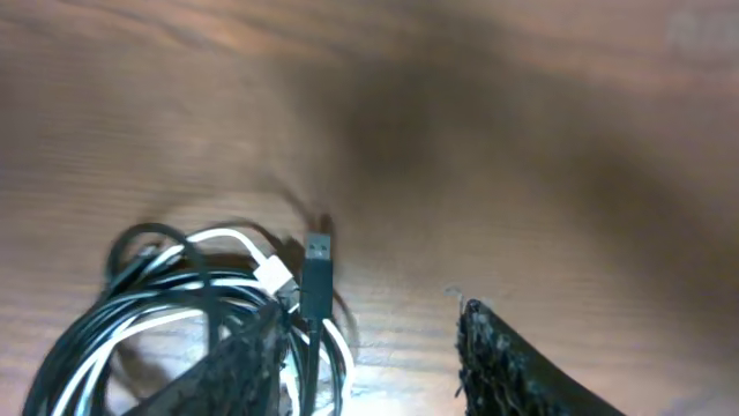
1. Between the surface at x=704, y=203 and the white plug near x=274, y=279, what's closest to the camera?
The white plug near x=274, y=279
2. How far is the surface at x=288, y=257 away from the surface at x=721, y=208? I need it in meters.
0.268 meters
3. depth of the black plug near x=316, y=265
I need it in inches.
7.1 inches
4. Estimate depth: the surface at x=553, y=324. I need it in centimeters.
21.4 centimeters
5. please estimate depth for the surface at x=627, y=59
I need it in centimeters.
23.9 centimeters
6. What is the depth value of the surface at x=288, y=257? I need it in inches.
8.0 inches
